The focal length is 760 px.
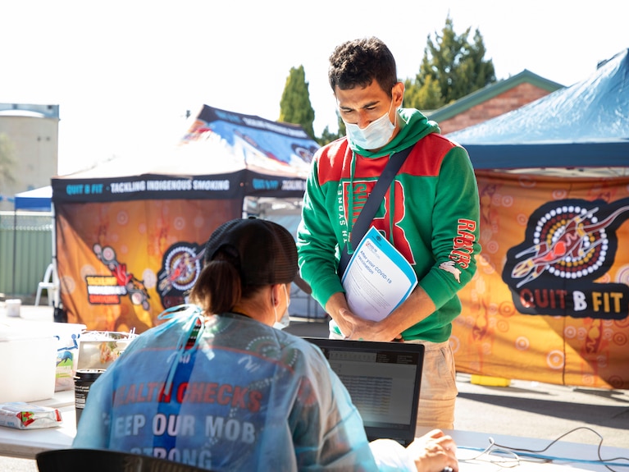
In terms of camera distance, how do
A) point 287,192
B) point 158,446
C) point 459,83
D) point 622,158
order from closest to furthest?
point 158,446 → point 622,158 → point 287,192 → point 459,83

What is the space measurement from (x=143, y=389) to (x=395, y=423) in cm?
88

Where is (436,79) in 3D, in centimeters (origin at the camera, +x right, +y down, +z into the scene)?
(544, -697, 3382)

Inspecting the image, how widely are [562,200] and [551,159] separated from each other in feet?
2.46

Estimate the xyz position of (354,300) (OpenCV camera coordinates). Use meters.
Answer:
(0.13, 0.21, 2.47)

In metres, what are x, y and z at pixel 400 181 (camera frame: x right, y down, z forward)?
(0.28, -0.18, 2.44)

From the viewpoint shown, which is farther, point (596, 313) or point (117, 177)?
point (117, 177)

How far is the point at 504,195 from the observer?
7.60m

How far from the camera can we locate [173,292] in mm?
9958

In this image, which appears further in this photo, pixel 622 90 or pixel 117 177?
pixel 117 177

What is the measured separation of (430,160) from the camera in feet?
7.95

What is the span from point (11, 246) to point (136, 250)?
30.4ft

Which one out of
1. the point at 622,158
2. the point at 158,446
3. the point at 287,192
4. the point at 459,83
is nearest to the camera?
the point at 158,446

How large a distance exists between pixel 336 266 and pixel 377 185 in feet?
1.13

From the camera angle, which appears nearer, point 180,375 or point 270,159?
point 180,375

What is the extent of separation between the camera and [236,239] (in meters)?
1.46

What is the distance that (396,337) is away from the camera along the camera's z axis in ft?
7.88

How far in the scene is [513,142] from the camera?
7.01 metres

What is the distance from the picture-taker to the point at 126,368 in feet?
4.78

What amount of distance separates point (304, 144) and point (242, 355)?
1284 cm

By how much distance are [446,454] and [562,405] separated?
618 centimetres

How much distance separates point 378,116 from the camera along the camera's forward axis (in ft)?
8.03

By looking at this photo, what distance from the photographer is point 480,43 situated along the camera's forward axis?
33.8 meters
